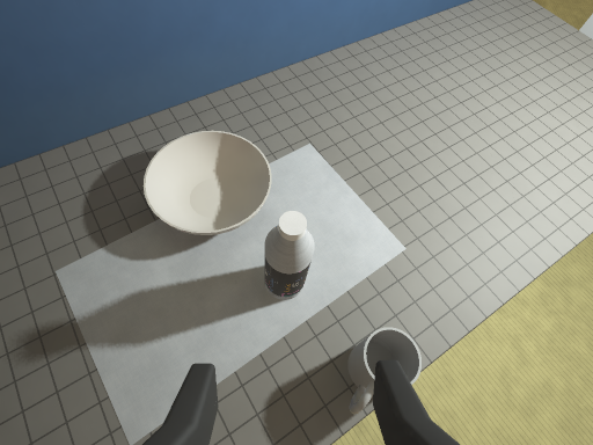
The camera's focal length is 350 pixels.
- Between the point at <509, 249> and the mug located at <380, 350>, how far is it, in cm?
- Best guess: 29.2 centimetres.
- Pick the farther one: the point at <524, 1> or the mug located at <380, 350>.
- Probably the point at <524, 1>.
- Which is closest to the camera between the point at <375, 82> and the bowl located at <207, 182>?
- The bowl located at <207, 182>, by the look of it.
